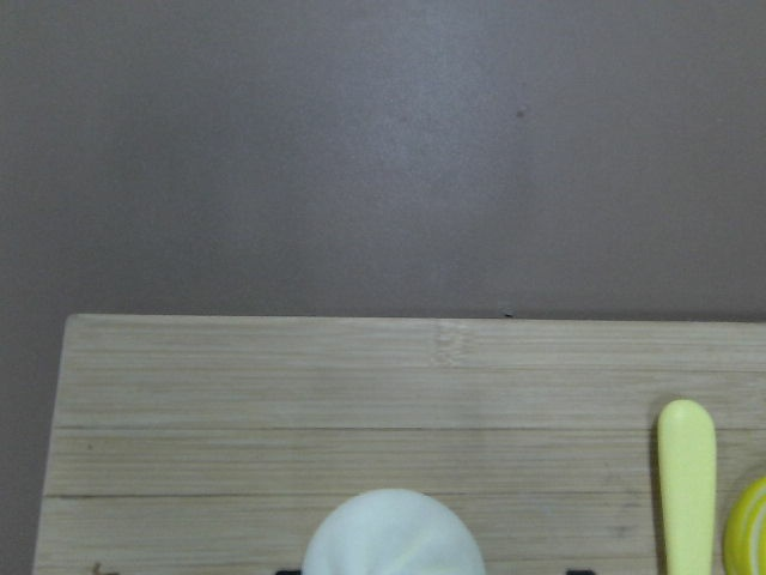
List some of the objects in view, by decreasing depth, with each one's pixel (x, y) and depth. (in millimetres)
1. yellow-green plastic handle: [686, 430], 206 mm
2. wooden cutting board: [212, 446], 198 mm
3. white round object: [395, 531], 168 mm

